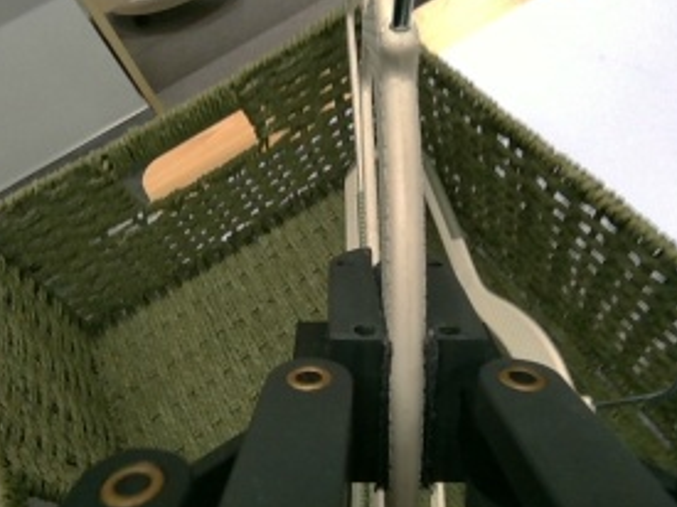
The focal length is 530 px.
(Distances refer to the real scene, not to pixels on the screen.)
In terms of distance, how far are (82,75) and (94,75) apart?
0.093ft

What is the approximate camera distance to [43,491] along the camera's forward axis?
8.30 inches

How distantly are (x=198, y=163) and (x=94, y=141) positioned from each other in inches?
43.18

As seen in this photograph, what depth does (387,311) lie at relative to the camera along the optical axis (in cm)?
8.3

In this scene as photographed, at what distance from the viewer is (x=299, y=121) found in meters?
0.338

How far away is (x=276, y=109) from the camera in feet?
1.057

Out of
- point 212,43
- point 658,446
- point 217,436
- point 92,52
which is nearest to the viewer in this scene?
point 658,446

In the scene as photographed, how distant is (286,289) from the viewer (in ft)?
1.140

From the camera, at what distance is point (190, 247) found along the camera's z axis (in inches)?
14.28

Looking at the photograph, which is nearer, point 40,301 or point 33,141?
point 40,301

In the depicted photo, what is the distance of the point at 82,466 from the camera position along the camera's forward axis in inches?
9.91

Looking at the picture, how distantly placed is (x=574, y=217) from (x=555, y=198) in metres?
0.012

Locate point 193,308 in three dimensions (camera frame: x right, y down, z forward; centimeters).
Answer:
(-9.7, 3.7, 35.5)

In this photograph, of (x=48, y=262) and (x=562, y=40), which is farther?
(x=562, y=40)

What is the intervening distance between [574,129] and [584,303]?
168mm

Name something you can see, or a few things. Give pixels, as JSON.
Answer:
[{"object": "cream hanger", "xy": [402, 203]}]

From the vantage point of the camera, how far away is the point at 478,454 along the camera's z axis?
7.6 centimetres

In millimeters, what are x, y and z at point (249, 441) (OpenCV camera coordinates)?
(-10, 22, 60)
